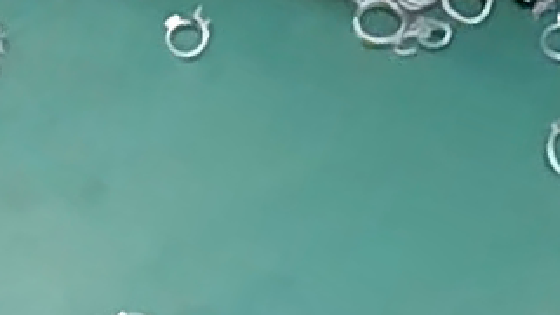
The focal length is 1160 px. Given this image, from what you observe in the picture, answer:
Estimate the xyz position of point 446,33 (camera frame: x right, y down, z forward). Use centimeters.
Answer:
(6.7, -5.0, 47.8)

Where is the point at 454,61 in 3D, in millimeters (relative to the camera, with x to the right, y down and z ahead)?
(70, -38, 476)

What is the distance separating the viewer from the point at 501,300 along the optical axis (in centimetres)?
42.6

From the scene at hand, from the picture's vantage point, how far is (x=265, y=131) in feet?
1.48

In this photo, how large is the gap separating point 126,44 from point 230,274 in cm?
10.7

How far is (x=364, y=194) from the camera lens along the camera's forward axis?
0.44 m

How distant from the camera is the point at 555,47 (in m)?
0.48

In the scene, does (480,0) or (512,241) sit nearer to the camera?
(512,241)

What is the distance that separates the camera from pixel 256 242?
0.43 meters

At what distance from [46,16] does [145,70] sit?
0.158ft

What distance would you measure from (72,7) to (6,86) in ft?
0.15

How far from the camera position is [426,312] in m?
0.42

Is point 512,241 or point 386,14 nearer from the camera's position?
point 512,241

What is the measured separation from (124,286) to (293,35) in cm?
13.2

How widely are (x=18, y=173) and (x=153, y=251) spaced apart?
0.06 m

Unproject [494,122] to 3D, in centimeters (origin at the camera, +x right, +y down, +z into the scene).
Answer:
(8.4, -1.3, 46.3)

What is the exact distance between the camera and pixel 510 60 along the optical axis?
0.48 meters

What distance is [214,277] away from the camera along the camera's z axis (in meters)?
0.42

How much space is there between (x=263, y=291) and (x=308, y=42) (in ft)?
0.37

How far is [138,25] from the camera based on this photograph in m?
0.47

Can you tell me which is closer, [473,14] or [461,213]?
[461,213]
